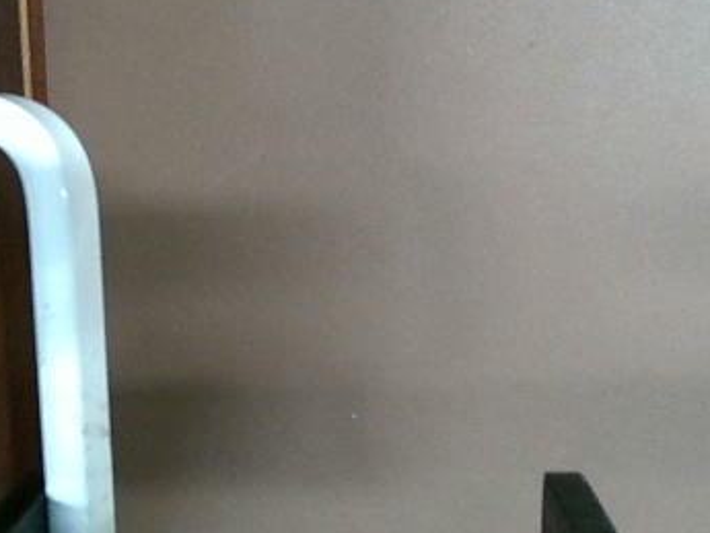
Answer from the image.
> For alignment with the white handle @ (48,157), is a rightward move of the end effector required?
no
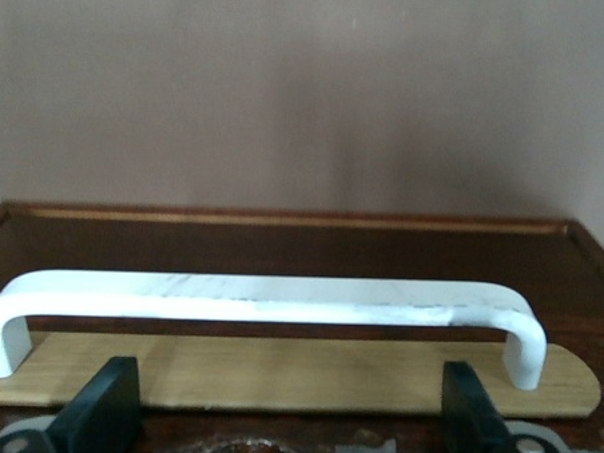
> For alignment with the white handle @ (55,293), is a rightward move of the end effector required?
no
